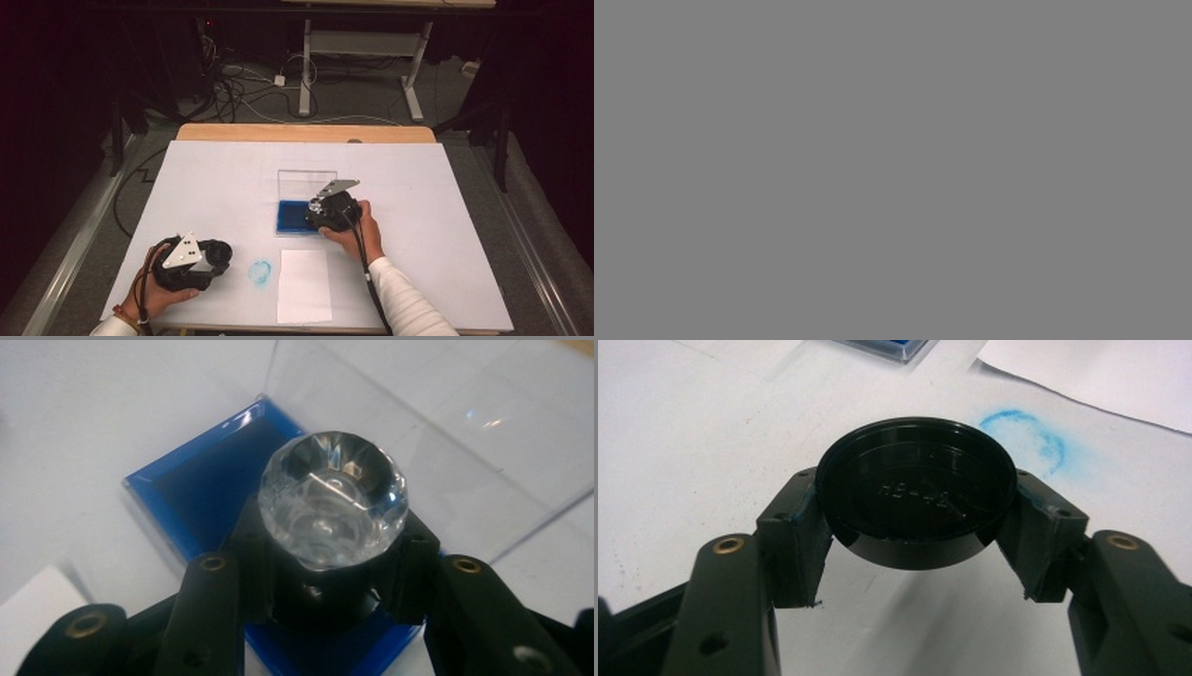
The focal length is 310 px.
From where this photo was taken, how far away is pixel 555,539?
0.152 m
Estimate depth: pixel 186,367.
0.200 m
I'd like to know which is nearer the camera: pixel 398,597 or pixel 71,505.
pixel 398,597
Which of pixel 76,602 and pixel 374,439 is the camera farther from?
pixel 374,439
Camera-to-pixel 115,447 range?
0.167 m
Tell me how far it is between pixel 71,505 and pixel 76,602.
0.051 m
